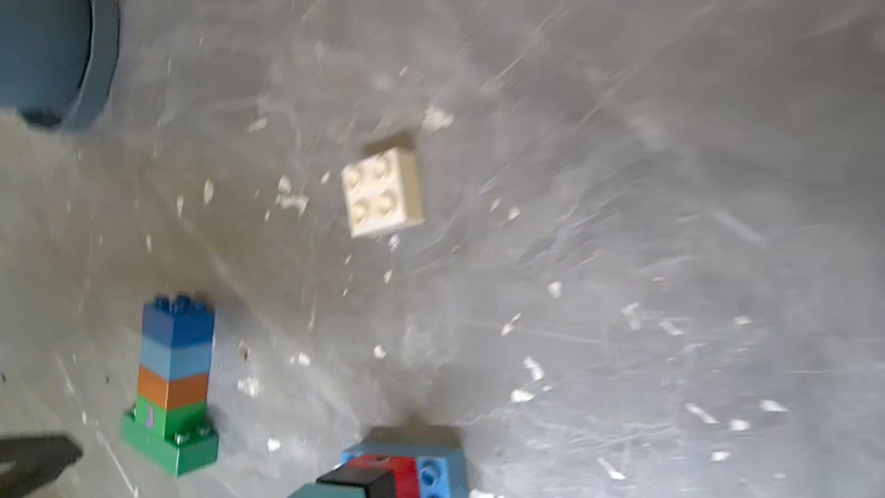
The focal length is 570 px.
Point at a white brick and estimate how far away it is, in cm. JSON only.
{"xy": [381, 191], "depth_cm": 27.0}
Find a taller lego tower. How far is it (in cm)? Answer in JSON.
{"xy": [172, 392], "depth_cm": 36.1}
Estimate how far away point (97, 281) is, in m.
0.44
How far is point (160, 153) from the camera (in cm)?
38.7
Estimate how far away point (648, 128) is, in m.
0.23
